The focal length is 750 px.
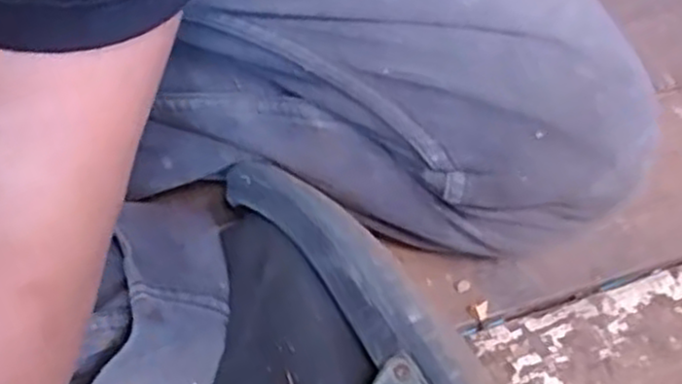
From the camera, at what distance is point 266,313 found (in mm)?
370

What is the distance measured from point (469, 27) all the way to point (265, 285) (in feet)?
0.516

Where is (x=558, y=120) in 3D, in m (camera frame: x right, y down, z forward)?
(0.097, -0.033, 0.358)

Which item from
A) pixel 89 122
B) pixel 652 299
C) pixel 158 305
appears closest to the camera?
pixel 89 122

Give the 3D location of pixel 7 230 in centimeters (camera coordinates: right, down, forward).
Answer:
(-8.4, 1.0, 18.0)

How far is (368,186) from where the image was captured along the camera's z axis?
15.53 inches

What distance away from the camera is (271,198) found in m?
0.383

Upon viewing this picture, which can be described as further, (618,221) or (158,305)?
(618,221)

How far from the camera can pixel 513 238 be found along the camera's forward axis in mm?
401

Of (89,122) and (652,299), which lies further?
(652,299)

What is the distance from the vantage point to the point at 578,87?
362 mm

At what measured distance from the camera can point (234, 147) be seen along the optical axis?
39.4 centimetres

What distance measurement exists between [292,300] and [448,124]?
4.46 inches

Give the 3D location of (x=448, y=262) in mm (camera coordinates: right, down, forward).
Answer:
(62, 43, 465)

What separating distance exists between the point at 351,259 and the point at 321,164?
0.056 meters

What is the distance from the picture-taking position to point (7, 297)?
180 millimetres

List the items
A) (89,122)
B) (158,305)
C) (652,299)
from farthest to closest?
(652,299), (158,305), (89,122)

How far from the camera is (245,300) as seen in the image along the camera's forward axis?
1.220 feet

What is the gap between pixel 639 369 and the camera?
457 millimetres

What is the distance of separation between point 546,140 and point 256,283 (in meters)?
0.154

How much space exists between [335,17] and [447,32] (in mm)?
51

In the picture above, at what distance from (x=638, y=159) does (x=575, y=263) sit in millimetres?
121
